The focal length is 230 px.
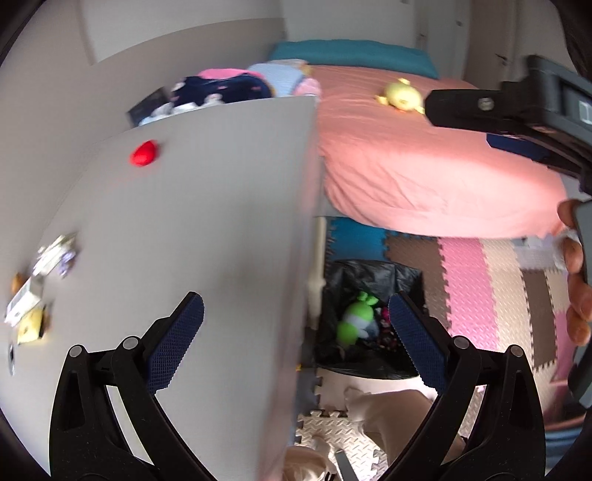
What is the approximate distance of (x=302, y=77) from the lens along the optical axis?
913 millimetres

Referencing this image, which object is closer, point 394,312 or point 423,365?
point 423,365

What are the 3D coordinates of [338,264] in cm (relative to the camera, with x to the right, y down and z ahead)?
(13.6, 8.8, 73.0)

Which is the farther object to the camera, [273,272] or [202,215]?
[202,215]

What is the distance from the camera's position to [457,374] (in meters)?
0.05

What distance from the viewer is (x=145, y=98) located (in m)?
0.46

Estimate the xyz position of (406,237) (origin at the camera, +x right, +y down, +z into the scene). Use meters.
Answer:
(0.531, -0.001, 1.024)

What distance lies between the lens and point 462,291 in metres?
0.82

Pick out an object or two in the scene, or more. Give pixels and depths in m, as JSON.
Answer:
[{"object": "black bag", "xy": [370, 322], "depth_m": 0.745}, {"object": "salmon sheet", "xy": [425, 159], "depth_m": 0.693}, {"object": "yellow plush toy", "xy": [401, 95], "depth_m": 0.818}]

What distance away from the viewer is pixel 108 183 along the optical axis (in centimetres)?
27.2

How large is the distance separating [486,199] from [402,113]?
537mm

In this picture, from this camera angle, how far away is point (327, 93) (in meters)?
0.99

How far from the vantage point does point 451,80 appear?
4.385 ft

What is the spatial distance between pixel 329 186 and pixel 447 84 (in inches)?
61.25

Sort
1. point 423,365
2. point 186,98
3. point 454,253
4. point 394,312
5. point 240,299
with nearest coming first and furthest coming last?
point 423,365
point 394,312
point 240,299
point 186,98
point 454,253

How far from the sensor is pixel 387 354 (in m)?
0.66

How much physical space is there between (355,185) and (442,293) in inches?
23.98

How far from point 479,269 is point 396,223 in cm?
53.1
